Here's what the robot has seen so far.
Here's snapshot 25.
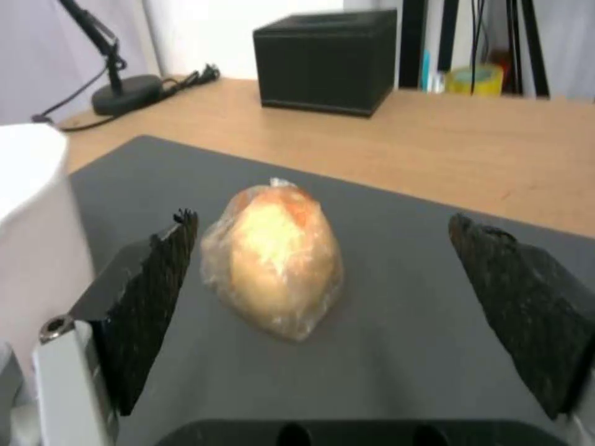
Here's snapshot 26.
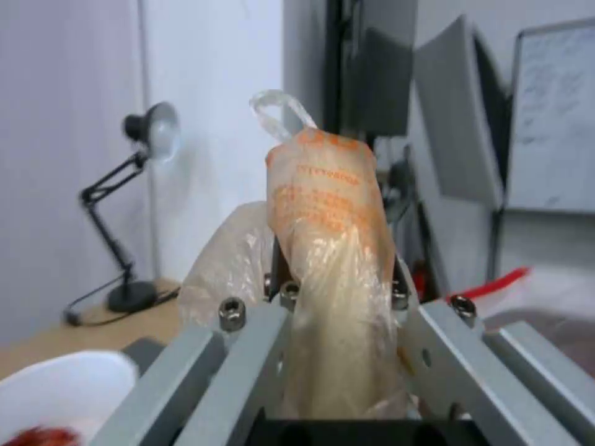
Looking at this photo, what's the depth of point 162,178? 1038 mm
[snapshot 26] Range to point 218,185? 938 mm
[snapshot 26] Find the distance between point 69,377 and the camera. 493 mm
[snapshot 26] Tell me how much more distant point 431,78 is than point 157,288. 619 mm
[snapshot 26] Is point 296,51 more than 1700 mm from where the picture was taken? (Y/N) N
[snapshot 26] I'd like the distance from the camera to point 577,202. 2089 mm
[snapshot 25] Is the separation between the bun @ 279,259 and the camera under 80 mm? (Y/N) N
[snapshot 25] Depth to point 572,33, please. 1940 mm
